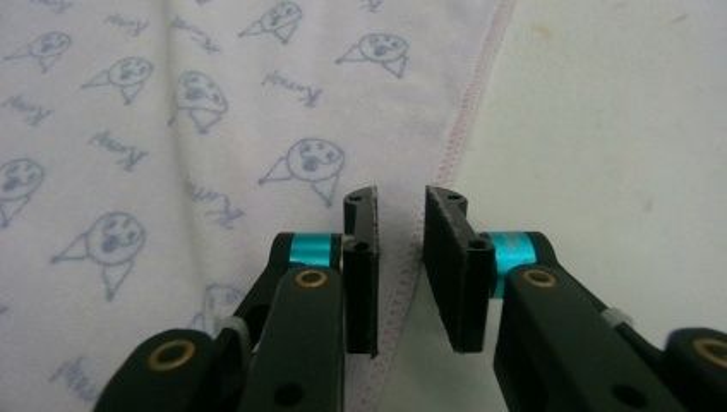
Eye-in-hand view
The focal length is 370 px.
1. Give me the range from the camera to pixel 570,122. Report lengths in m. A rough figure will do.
0.13 metres
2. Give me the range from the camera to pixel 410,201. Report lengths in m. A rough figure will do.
0.11 metres
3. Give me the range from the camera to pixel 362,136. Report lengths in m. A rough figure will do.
0.13 metres
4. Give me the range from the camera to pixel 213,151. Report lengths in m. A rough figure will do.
0.13 metres
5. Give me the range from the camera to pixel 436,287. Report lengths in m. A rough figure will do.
0.09 metres
